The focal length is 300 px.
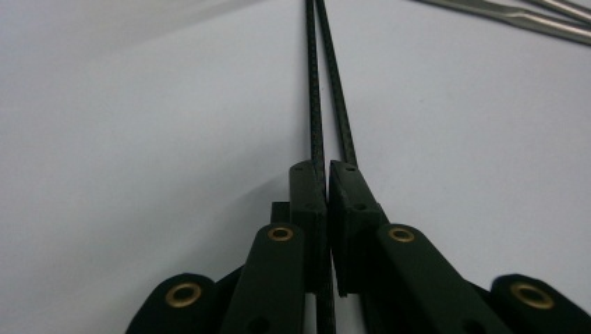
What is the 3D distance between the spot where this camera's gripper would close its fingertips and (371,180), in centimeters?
2.8

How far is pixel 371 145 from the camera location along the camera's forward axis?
13.8cm

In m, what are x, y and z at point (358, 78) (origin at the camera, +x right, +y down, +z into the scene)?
(0.033, -0.046, 0.155)

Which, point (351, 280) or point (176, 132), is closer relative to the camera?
point (351, 280)

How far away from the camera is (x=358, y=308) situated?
0.09m

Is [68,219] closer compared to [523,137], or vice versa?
[68,219]

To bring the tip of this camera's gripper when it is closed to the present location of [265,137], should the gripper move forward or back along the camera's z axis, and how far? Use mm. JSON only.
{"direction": "forward", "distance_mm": 21}

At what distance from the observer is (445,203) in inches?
5.02

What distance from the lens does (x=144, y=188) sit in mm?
119

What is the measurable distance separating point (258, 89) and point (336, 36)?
5.8 cm

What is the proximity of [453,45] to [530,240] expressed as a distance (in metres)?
0.11

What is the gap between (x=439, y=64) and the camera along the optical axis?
0.17 m

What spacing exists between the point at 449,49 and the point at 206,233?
0.16 metres

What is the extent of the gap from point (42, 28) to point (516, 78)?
0.25 meters

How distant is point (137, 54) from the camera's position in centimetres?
15.0

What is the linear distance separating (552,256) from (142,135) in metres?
0.18

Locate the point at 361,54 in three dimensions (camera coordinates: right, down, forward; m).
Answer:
(0.036, -0.061, 0.164)

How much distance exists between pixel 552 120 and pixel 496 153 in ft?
0.14

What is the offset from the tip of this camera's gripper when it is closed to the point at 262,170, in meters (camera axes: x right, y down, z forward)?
(-0.023, -0.006, 0.013)

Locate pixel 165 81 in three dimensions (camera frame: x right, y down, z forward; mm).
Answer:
(-62, -41, 144)

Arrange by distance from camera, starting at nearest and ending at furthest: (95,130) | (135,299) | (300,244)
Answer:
(300,244), (135,299), (95,130)

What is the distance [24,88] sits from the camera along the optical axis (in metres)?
0.14

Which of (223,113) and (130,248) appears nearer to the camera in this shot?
(130,248)

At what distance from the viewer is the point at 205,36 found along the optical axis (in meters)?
0.16

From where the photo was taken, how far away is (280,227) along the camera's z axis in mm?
73

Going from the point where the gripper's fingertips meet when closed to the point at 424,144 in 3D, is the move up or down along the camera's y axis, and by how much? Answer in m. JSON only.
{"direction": "up", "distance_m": 0.018}

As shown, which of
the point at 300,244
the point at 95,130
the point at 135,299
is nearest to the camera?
the point at 300,244
